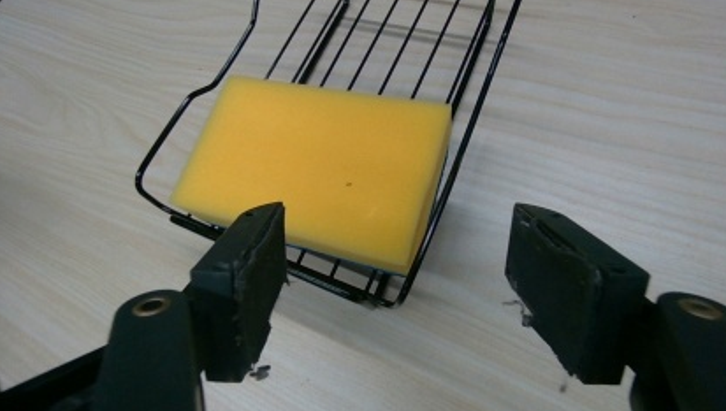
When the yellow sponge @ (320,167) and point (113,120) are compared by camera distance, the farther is point (113,120).
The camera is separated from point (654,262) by 17.8 cm.
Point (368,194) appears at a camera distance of 15.3 cm.
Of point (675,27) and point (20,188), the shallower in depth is point (675,27).
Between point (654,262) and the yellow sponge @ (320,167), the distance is 16.1 cm.
